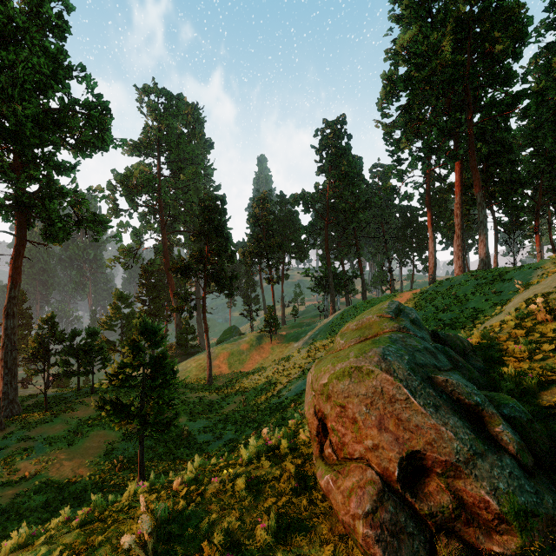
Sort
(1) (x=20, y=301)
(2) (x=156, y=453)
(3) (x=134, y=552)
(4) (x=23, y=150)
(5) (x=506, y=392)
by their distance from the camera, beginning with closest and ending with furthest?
1. (3) (x=134, y=552)
2. (5) (x=506, y=392)
3. (2) (x=156, y=453)
4. (4) (x=23, y=150)
5. (1) (x=20, y=301)

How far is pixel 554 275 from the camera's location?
11648 mm

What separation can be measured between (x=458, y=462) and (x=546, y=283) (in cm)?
1259

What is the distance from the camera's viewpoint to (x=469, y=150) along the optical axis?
88.2 ft

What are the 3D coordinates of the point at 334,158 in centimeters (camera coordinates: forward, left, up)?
(4800, -968, 2062)

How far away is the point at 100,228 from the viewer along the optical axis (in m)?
26.1

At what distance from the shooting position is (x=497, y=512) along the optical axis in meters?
2.86

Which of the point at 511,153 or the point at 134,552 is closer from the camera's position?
the point at 134,552

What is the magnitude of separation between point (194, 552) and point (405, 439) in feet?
11.0

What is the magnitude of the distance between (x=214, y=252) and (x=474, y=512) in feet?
106

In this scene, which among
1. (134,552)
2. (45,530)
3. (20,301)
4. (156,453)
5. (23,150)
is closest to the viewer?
(134,552)

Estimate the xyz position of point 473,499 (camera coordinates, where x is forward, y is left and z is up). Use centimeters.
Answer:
(299, -210, -239)

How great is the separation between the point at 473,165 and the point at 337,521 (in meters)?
32.2

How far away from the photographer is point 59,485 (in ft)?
47.0

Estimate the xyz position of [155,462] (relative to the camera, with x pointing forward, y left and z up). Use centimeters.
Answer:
(1695, 750, -1126)

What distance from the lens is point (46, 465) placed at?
1577 centimetres

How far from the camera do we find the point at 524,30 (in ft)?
77.4

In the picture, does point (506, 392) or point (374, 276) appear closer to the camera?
point (506, 392)

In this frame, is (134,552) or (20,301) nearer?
(134,552)

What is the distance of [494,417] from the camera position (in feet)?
11.6

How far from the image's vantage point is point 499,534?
9.41 feet

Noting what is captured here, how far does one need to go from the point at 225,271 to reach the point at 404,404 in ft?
107

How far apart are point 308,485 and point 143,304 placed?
6395cm
